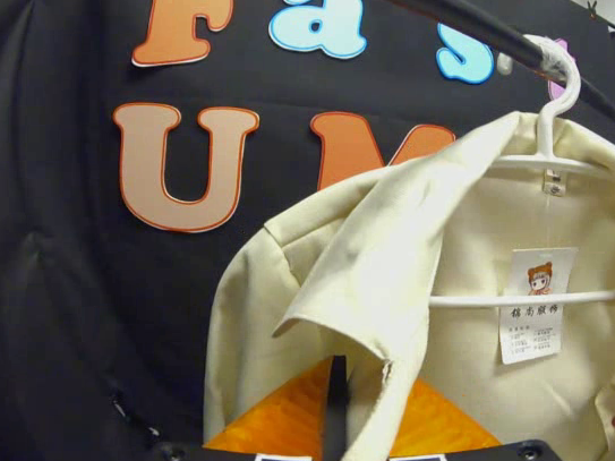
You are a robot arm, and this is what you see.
State how much farther from the camera the spot at pixel <179, 173> is than the spot at pixel <484, 264>. Answer: 59.2 centimeters
In the actual world, the spot at pixel <556, 9> is how far from the spot at pixel <80, 158>? Answer: 164.6 centimeters
Kindly provide the distance between the spot at pixel <453, 153> and the spot at pixel <179, 173>. Answer: 74.4 centimeters
